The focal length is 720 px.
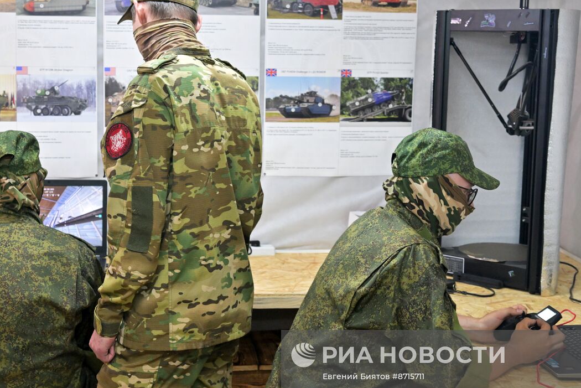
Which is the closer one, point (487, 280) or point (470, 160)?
point (470, 160)

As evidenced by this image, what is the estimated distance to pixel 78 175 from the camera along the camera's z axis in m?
2.97

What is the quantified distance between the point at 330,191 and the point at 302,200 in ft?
0.42

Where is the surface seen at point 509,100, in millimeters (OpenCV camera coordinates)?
(841, -360, 2777)

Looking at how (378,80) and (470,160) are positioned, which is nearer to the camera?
(470,160)

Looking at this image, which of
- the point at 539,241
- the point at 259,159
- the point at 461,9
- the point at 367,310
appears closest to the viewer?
the point at 367,310

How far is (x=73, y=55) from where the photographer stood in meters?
2.90

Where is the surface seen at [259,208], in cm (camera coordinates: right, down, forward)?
(-9, 4, 203)

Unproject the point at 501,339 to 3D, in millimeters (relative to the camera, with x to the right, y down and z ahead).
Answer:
(589, 405, 2016)

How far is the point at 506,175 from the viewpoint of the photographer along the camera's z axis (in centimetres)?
283

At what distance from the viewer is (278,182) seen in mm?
3086

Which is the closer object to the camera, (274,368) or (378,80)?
(274,368)

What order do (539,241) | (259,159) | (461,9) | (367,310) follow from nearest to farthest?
(367,310), (259,159), (539,241), (461,9)

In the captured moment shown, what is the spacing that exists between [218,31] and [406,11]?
2.61 ft

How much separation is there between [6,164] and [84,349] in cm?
61

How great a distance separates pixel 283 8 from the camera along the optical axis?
2969 mm

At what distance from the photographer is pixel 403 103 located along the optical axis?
3093 mm

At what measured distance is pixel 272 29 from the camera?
2970 mm

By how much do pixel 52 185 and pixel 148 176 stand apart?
122 cm

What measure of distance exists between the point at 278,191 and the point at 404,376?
143cm

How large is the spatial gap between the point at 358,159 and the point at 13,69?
1472 mm

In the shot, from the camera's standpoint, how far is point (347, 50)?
3.03 meters

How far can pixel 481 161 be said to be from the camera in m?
2.81
